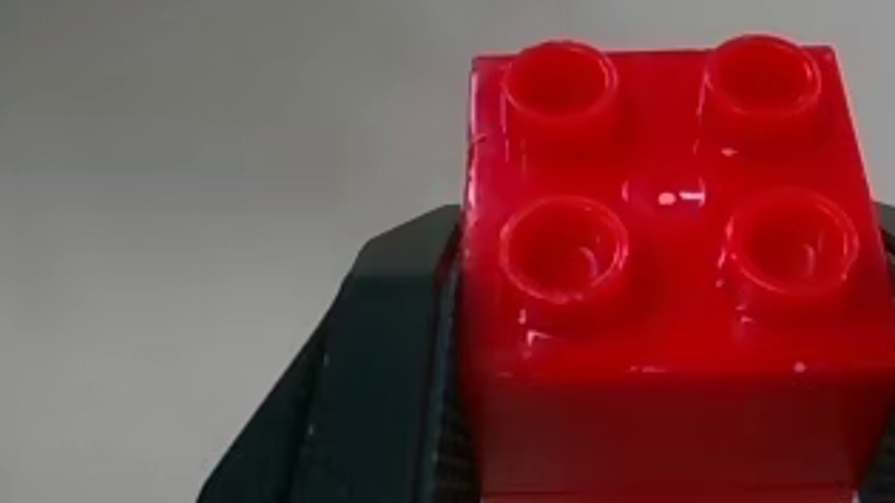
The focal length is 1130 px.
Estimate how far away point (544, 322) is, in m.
0.076
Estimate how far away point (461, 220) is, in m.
0.088
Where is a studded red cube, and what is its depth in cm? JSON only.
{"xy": [680, 308], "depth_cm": 7.7}
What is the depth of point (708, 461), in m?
0.083
